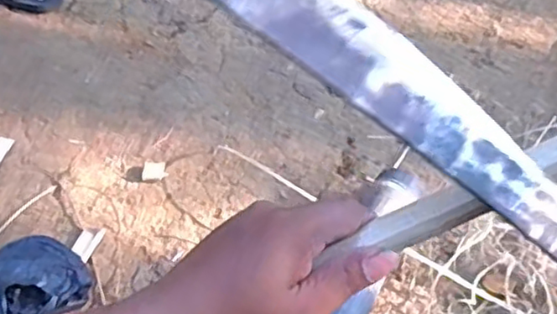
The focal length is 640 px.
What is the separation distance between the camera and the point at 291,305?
315 millimetres

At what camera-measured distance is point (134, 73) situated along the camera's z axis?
4.840 ft

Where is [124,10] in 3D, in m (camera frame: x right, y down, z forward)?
(-0.371, -0.348, 1.625)

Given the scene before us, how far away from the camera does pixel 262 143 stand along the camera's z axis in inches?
51.36

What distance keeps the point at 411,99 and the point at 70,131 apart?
3.824ft

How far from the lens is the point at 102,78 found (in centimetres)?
146.3

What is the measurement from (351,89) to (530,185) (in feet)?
0.33

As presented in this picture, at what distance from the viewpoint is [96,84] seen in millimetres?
1452

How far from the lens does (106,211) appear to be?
1.21 metres

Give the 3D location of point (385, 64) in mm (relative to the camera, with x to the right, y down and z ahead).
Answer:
(48, -40, 288)

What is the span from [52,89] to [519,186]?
130.6cm

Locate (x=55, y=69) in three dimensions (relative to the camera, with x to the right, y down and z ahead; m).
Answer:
(-0.496, -0.189, 1.487)

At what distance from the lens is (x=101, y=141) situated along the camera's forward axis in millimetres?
1332

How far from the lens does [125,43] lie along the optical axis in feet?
5.12

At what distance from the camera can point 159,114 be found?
1376 mm
